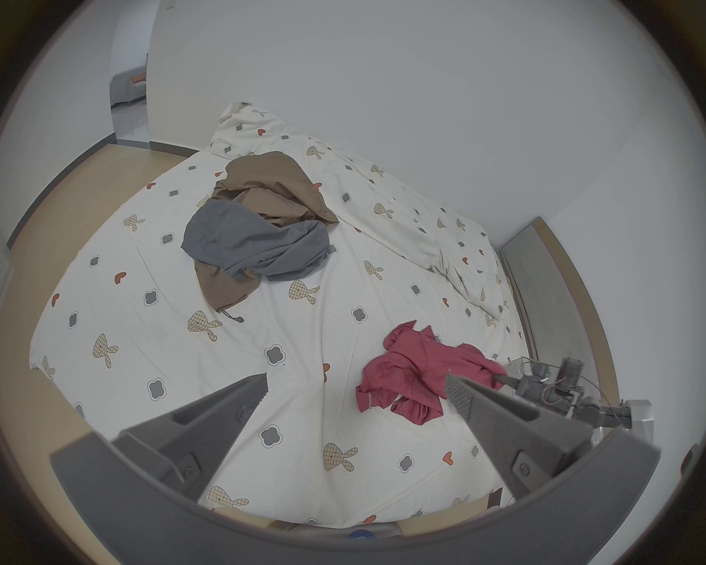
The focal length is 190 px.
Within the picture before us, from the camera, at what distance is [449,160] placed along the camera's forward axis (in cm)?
86.4

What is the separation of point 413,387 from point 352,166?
93.1 centimetres

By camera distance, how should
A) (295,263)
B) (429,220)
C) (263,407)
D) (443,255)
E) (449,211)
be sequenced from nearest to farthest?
(263,407), (295,263), (443,255), (429,220), (449,211)

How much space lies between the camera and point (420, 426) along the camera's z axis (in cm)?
41.4

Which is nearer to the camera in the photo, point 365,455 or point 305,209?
point 365,455

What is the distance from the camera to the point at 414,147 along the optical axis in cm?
85.3

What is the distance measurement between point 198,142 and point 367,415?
1.329 metres

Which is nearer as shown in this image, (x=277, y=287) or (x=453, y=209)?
(x=277, y=287)

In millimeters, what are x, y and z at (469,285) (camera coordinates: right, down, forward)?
(498, 12, 739)

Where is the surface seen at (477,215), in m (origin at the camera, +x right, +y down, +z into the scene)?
(0.827, -0.454, 1.092)

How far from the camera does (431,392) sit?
1.329 feet

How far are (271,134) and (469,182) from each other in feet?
3.593

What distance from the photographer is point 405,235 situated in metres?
0.729

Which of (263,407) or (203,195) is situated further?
(203,195)

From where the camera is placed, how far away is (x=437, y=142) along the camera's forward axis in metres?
0.808

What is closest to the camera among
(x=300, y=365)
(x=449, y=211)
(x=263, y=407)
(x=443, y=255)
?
(x=263, y=407)

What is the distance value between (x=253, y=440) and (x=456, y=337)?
2.219ft

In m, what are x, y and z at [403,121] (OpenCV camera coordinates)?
(0.255, -0.810, 0.758)

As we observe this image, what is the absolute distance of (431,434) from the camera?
0.408m

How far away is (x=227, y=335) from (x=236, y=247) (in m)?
0.194

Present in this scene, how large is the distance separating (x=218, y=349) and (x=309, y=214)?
407 millimetres

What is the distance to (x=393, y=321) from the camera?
0.558 meters

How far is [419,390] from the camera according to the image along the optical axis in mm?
396
